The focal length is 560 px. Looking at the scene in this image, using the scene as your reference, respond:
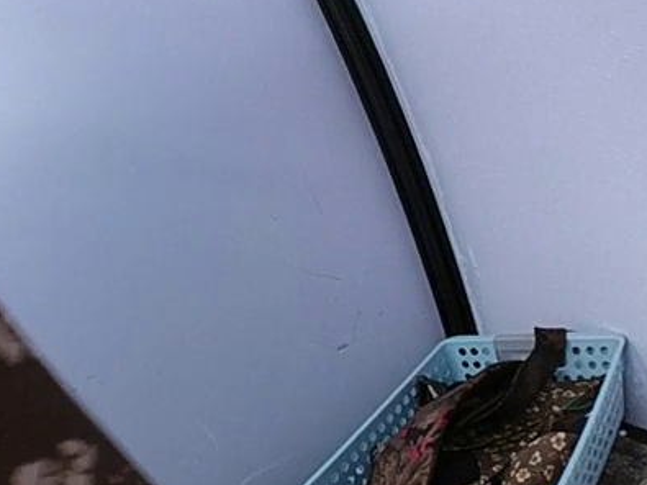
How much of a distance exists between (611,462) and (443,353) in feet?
0.731

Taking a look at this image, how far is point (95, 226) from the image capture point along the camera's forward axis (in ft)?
1.652

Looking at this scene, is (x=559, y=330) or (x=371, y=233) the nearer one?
(x=559, y=330)

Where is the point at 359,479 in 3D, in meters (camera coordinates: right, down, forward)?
(0.037, 0.211, 0.476)

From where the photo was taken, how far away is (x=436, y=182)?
2.087ft

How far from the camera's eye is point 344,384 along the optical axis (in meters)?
0.630

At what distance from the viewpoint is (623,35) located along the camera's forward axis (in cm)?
35.9

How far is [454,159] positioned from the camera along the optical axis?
0.591 m

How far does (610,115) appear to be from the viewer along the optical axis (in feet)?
1.315

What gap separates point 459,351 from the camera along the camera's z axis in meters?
0.594

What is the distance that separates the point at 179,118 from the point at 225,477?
1.256ft

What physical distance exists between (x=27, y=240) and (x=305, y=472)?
39.9cm

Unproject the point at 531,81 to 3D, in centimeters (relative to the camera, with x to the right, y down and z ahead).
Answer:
(18.4, -14.1, 45.7)

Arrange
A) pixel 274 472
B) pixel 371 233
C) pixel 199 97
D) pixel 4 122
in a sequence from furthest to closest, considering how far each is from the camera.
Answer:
pixel 371 233 → pixel 274 472 → pixel 199 97 → pixel 4 122

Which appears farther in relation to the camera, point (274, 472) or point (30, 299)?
point (274, 472)

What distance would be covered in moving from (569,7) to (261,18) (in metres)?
0.327

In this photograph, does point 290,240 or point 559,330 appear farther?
point 290,240

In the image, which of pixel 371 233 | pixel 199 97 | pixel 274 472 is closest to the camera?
pixel 199 97

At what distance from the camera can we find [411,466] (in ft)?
1.260

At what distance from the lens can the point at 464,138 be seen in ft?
1.853

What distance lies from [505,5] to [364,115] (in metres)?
0.235

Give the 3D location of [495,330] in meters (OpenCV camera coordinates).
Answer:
(0.207, 0.100, 0.646)

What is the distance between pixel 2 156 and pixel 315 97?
335 mm
